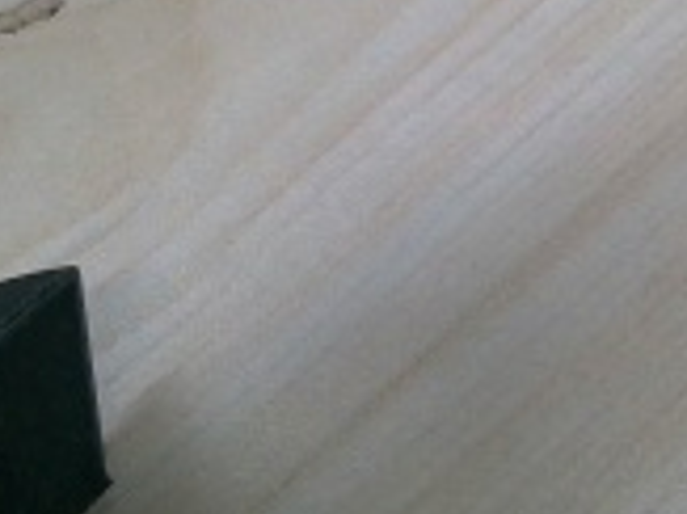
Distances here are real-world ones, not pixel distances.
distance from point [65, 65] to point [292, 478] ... 6 cm.
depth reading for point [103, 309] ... 11 cm.
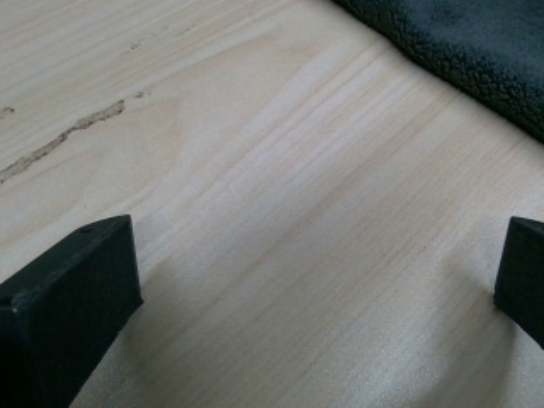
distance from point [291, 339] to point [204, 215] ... 4 cm.
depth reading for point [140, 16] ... 15 cm.
